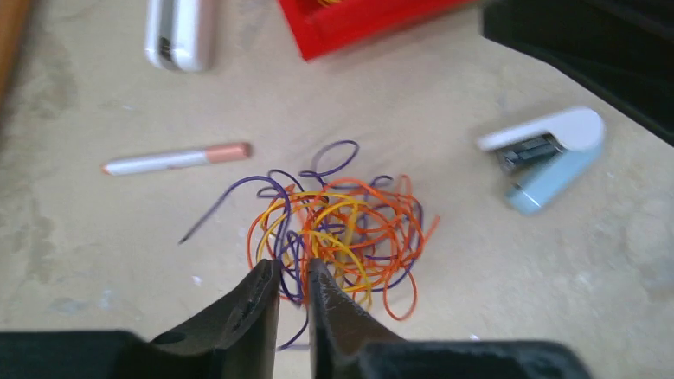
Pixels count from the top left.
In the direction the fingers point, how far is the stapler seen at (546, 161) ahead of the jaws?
95 millimeters

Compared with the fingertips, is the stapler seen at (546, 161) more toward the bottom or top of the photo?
Top

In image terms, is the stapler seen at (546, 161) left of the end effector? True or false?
False

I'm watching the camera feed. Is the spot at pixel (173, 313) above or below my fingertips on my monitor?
Below

